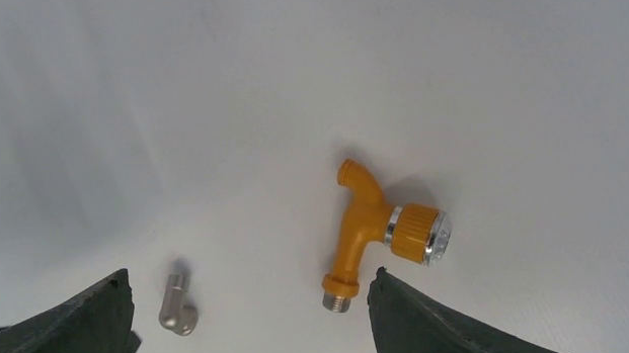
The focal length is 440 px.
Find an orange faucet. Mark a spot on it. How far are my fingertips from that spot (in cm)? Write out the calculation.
Where the fingertips would meet: at (251, 278), depth ≈ 14.9 cm
Orange faucet: at (411, 228), depth ≈ 28.1 cm
Ahead = object depth - fingertip depth = 28.1 - 14.9 = 13.2 cm
Right of the fingertips ≈ 10.2 cm
Down from the fingertips ≈ -1.7 cm
Straight-line distance = √(ahead² + right² + down²) = √(13.2² + 10.2² + (-1.7)²) = 16.8 cm
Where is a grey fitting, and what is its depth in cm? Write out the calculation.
Location: (178, 315)
Opposite edges: (175, 332), (188, 277)
Apparent size = √((188 - 175)² + (332 - 277)²) = 57 px
Physical size ≈ 4.7 cm
Depth = focal length × physical size / apparent size = 440 × 4.7 / 57 = 36.3 cm
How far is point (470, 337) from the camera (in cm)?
8.9
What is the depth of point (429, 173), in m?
0.306
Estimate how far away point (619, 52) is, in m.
0.260
